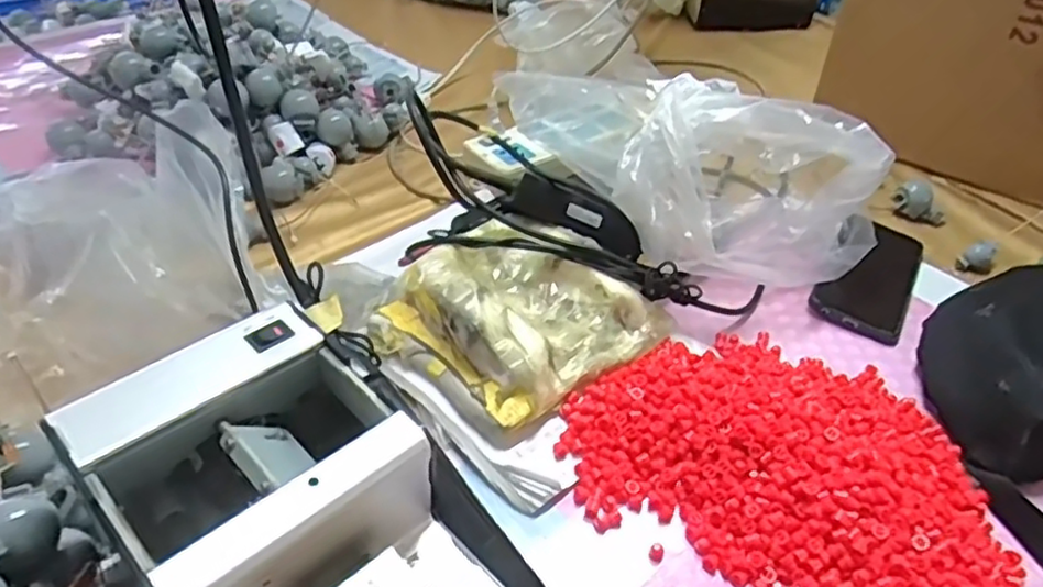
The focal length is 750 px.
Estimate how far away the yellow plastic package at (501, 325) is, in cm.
55.1
